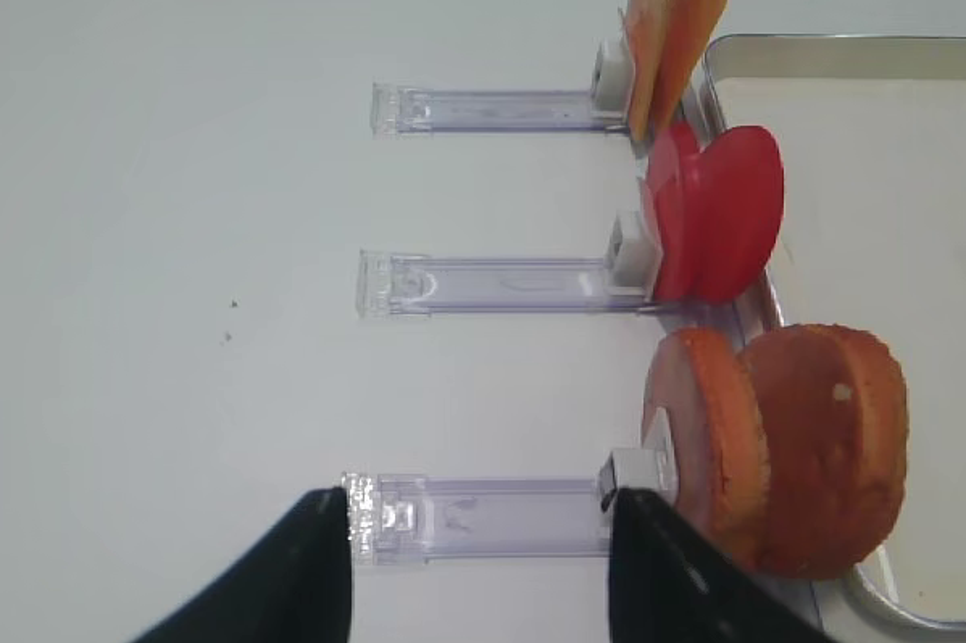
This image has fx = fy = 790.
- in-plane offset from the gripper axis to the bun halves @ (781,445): right by 0.112 metres, down by 0.072 metres
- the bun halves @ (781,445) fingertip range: 0.201 metres
